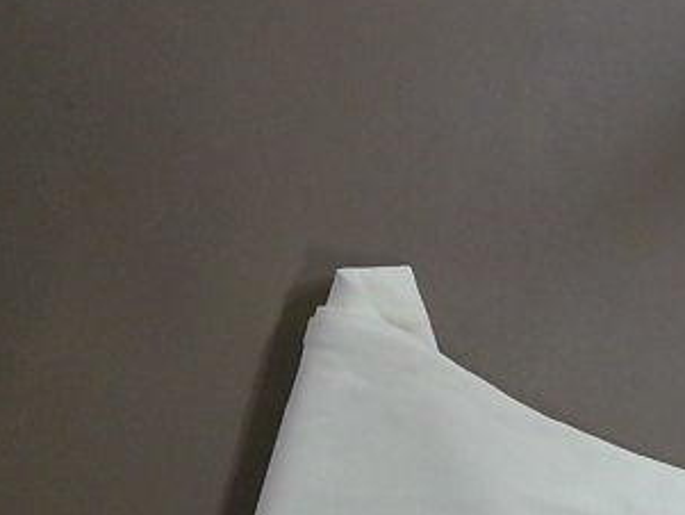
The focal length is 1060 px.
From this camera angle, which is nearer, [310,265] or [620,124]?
[310,265]

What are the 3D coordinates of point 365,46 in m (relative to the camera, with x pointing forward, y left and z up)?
(0.344, -0.008, 0.068)

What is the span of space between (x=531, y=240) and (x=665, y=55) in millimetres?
103

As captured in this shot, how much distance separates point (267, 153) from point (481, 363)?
9.2cm

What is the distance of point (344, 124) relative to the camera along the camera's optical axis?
33.4 centimetres

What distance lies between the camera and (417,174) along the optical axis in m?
0.339

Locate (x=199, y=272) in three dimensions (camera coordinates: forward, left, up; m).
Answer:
(0.305, 0.040, -0.004)

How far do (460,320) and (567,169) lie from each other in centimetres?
7.2

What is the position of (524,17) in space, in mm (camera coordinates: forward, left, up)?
(372, -64, 85)

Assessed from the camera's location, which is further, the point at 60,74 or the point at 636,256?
the point at 636,256

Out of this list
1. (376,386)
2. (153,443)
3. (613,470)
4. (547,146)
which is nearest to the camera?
(153,443)

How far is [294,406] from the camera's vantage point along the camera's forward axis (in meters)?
0.302

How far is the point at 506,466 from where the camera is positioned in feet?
1.061

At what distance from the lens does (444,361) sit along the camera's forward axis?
1.062ft

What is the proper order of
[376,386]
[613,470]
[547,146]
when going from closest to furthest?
1. [376,386]
2. [613,470]
3. [547,146]

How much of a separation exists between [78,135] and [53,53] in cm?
2.4

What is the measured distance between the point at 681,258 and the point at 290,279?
149 mm

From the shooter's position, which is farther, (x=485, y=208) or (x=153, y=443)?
(x=485, y=208)

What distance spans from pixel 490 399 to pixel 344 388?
1.93 inches

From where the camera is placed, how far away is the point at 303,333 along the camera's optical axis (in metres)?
0.311

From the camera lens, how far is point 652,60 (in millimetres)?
389

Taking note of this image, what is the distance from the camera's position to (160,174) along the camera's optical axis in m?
0.308

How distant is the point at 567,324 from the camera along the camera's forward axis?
1.134ft
